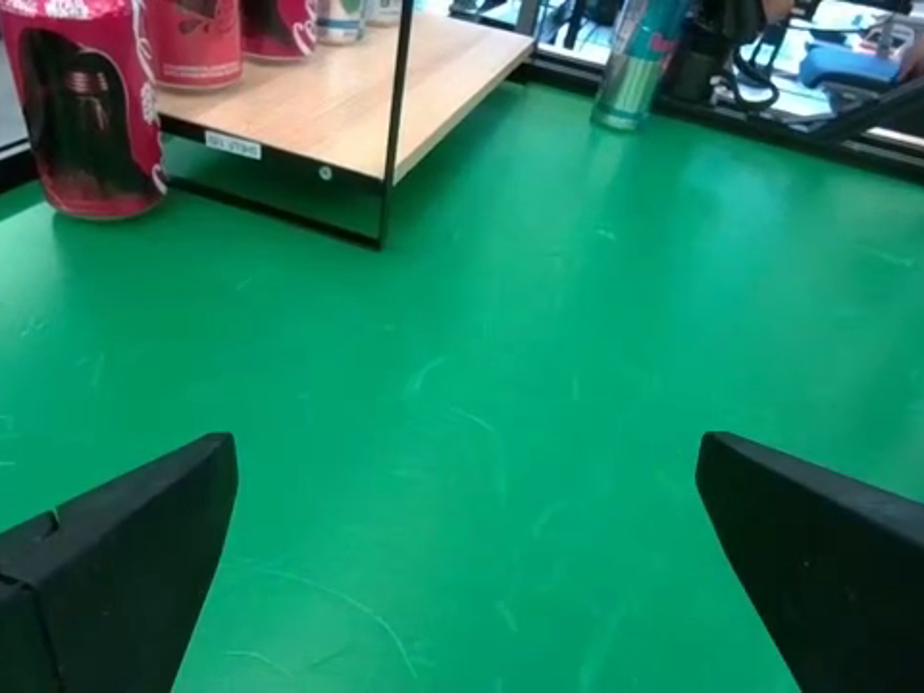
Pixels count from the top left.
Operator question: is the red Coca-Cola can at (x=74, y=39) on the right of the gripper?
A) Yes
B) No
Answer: B
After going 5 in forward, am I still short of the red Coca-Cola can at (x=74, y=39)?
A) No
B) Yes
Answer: B
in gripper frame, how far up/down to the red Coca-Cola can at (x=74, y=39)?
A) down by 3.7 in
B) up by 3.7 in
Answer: B
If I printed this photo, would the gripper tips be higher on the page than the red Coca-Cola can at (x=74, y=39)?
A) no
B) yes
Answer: A
